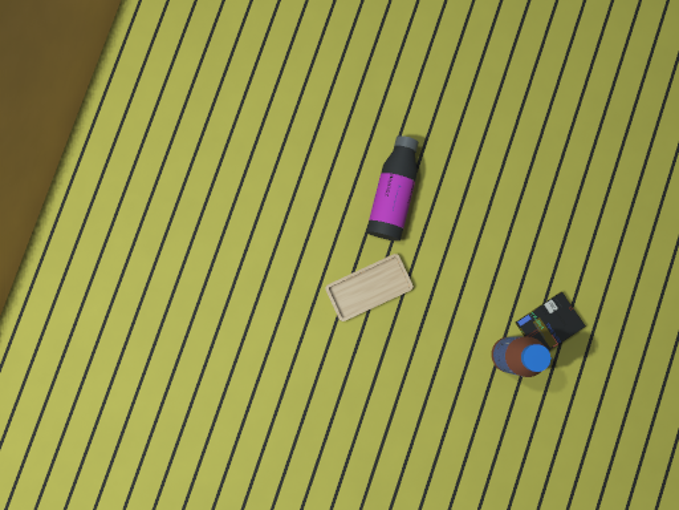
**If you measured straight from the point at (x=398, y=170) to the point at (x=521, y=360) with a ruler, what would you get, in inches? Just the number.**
11

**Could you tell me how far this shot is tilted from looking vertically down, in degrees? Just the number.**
6

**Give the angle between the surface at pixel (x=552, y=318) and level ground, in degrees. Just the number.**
0

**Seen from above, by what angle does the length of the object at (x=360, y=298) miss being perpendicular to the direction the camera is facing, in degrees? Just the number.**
25

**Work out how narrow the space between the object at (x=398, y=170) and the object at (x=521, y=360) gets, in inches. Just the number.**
7

